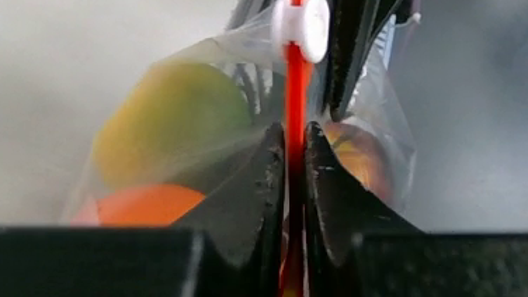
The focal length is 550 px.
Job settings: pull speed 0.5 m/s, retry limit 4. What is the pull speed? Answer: 0.5 m/s
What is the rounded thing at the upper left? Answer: A yellow-green, fruit-like item.
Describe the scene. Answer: A clear plastic bag holds several rounded, fruit-like items, one yellow-green and others orange or reddish. A bright red-orange strip with a white piece at its top runs down the middle, between dark gripper fingers. The background is plain and grey.
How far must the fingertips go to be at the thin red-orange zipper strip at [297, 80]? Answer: 1.9 centimeters
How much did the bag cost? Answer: Can't tell from the photo.
